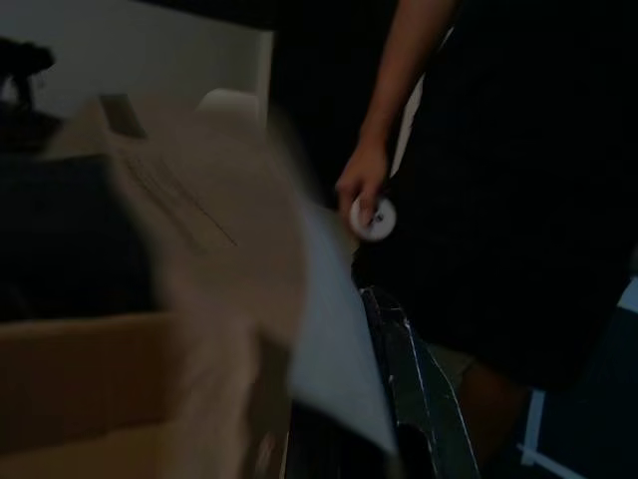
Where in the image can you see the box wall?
[90, 384]

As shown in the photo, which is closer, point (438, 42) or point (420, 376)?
point (420, 376)

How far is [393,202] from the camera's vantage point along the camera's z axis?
26.11 inches

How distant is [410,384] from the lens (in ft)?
0.229

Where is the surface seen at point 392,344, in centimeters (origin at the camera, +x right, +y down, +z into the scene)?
(1.3, 1.9, 7.6)

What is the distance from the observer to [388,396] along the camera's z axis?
2.68 inches

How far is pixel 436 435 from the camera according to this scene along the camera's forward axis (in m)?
0.064

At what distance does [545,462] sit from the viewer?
3.367ft

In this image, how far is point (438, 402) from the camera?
69mm

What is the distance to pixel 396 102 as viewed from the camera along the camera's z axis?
0.633 m

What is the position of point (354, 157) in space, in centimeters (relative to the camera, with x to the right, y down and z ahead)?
(5.5, -14.5, 67.1)

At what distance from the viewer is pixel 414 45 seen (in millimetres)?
607

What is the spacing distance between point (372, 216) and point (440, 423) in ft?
1.968

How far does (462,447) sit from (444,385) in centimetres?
1.1

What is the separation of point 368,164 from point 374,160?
1.1cm

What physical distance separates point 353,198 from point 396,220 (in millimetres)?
79

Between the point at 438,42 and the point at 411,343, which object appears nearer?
the point at 411,343

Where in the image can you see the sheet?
(333, 339)
